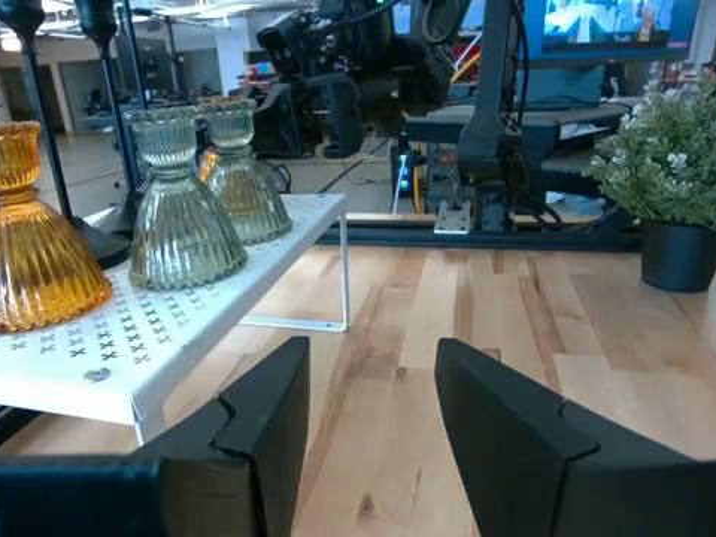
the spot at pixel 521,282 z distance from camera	59.7 centimetres
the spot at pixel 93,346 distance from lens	20.5 centimetres
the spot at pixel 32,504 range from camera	3.5 centimetres
